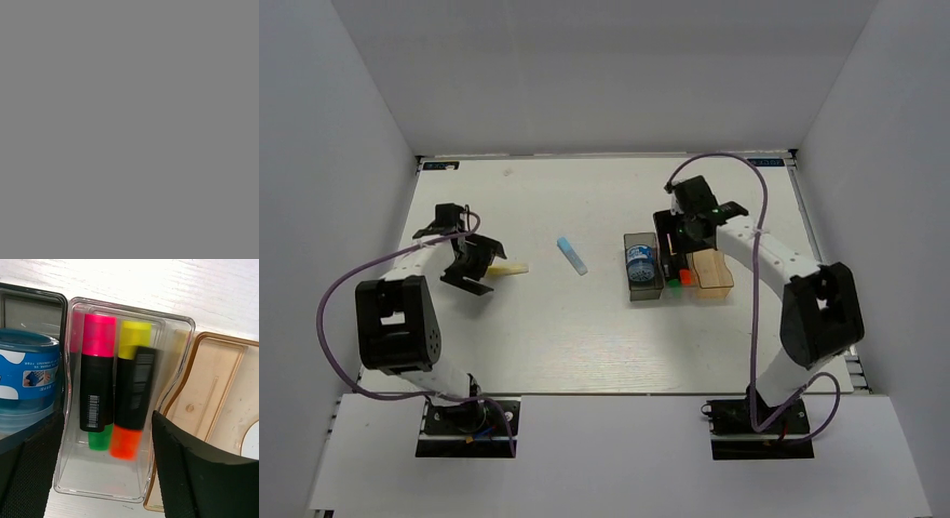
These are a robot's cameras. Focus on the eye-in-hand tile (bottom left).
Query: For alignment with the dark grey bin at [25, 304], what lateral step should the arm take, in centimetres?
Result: Left 7.5 centimetres.
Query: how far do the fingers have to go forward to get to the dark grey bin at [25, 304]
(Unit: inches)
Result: 3.8 inches.
